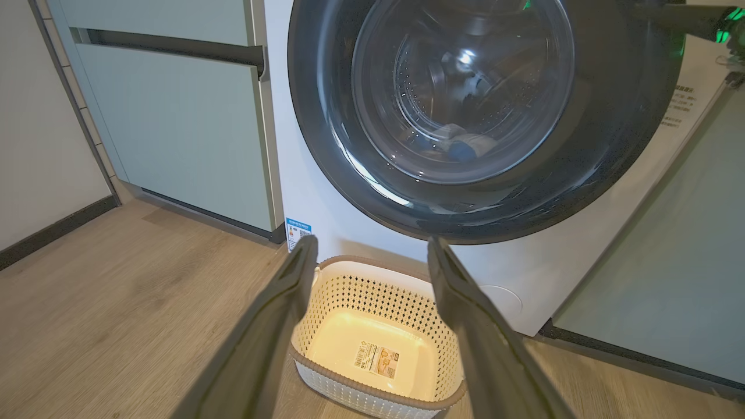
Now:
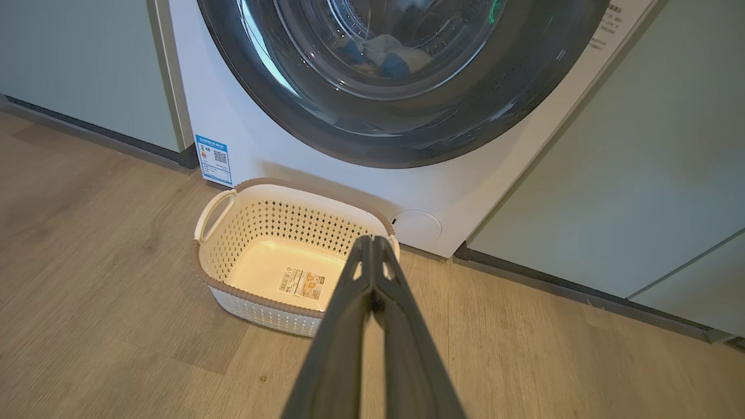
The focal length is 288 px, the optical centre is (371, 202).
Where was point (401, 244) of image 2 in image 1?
hidden
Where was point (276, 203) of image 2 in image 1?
[352, 278]
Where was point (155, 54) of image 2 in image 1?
[258, 155]
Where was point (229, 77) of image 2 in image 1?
[316, 170]
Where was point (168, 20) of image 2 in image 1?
[270, 129]
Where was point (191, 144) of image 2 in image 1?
[281, 224]
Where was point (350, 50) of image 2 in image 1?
[418, 141]
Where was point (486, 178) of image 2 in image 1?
[567, 252]
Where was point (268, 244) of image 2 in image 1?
[343, 316]
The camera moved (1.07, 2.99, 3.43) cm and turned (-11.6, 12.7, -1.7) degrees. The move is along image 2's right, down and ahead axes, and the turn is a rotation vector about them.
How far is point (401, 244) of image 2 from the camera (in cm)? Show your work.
Same point in image 1: hidden, so can't triangulate
Depth: about 69.8 cm
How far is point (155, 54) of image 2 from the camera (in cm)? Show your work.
Same point in image 1: (258, 155)
Lens distortion: too large to triangulate
Depth: about 45.7 cm
